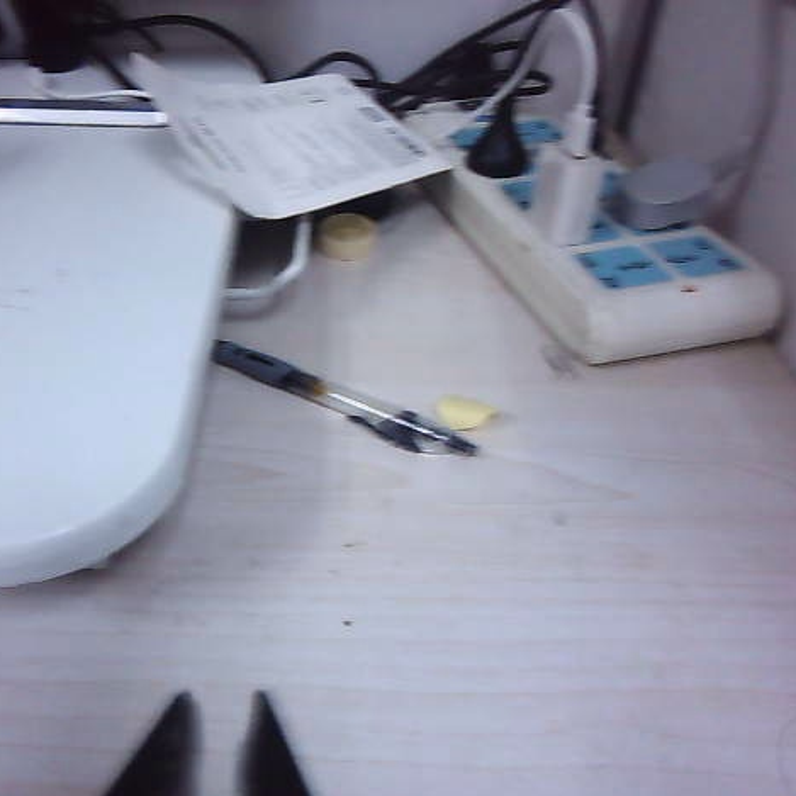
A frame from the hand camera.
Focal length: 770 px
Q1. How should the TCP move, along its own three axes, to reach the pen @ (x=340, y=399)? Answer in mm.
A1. Right by 23mm, down by 91mm, forward by 225mm.

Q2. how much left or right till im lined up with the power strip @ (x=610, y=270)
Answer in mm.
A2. Right by 148mm.

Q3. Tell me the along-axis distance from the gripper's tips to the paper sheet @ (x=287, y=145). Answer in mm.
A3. About 356mm.

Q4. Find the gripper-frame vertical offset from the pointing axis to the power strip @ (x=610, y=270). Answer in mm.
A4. Down by 52mm.

